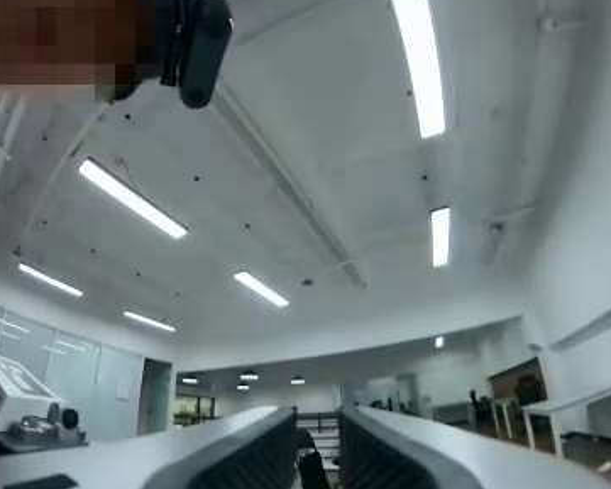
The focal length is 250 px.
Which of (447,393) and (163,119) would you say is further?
(447,393)

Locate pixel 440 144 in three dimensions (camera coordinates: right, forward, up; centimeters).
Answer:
(137.7, 240.7, 106.9)

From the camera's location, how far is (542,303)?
2.734 m

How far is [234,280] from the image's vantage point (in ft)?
15.913

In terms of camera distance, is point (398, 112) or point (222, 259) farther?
point (222, 259)

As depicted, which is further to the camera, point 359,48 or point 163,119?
point 163,119

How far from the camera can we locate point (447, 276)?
4082 mm

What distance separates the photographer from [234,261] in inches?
172.70

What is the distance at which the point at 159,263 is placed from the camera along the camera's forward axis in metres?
4.334

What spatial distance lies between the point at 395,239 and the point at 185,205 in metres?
3.035

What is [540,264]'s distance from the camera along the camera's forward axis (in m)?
2.683

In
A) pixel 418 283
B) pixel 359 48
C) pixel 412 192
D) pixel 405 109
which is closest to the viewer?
pixel 359 48

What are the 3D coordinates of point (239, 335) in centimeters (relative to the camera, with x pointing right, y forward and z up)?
(-148.6, 534.4, -199.8)

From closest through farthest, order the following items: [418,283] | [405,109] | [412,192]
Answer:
[405,109], [412,192], [418,283]

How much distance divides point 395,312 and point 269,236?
2.503m

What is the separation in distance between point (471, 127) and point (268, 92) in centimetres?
193.5

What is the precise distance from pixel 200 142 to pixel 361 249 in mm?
2666

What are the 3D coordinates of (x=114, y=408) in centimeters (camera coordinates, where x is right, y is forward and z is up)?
(-400.8, 390.8, -320.1)

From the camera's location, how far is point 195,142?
2598 millimetres

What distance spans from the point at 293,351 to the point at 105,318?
4.148 metres

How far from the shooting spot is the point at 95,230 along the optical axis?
355.0cm

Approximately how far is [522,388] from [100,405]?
773.7 cm

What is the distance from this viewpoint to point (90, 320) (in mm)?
4310
